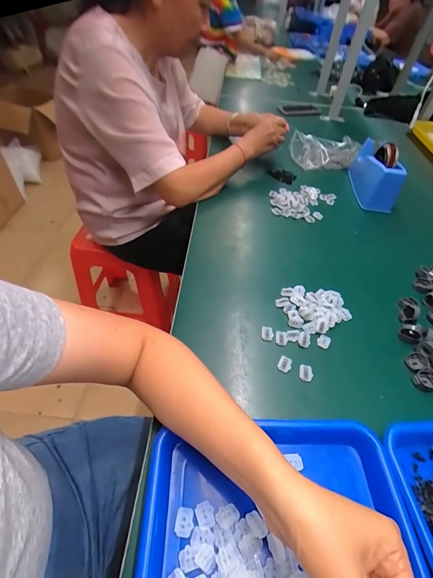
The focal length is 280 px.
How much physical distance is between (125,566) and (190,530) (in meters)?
0.065

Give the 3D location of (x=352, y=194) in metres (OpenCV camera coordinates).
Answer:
(0.330, -0.229, 0.686)

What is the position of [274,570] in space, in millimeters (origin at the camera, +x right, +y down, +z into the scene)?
(52, 252, 254)

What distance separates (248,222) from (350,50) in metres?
0.761

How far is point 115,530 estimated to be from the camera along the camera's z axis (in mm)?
381

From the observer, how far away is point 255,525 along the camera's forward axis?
10.60 inches

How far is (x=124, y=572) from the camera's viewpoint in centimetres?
25.6

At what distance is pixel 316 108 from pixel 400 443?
3.574 ft

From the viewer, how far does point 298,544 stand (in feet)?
0.628

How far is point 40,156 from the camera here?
2113 millimetres

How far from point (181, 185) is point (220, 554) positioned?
0.564 meters

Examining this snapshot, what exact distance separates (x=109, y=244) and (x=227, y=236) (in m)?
0.422

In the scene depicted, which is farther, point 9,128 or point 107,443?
point 9,128

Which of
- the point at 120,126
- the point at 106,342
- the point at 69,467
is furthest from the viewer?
the point at 120,126

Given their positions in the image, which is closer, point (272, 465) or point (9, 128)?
point (272, 465)

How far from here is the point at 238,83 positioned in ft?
4.008

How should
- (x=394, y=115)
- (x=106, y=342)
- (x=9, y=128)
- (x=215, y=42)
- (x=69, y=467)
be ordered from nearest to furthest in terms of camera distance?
(x=106, y=342), (x=69, y=467), (x=394, y=115), (x=215, y=42), (x=9, y=128)

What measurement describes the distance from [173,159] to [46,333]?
0.481 metres

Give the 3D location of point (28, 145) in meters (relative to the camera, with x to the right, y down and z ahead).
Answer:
(-1.346, -1.029, 2.029)

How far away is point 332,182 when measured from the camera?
719 mm

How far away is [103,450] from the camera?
0.430m

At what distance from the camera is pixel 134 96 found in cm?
53.3

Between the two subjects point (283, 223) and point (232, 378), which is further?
point (283, 223)
